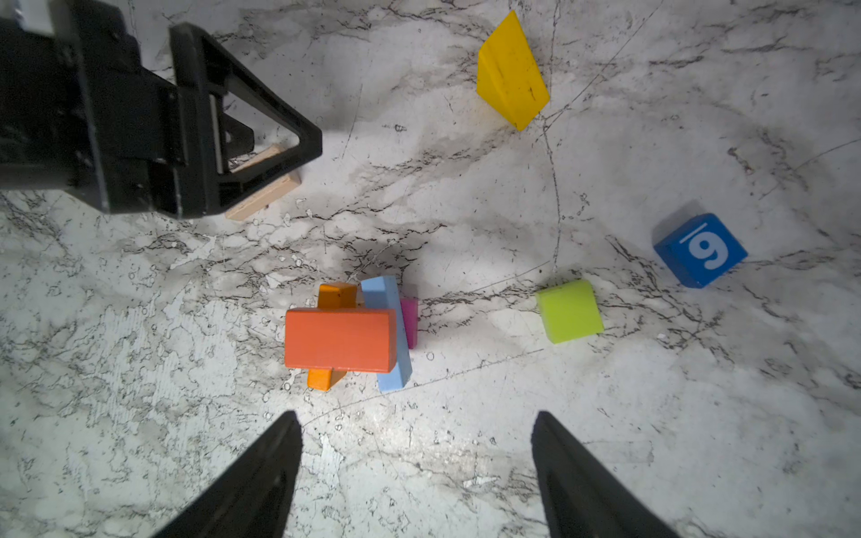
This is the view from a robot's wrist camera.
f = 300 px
| left or right from the gripper to the low tower at (345,336) | left |
| end effector advance needed to reach the low tower at (345,336) | 63 mm |
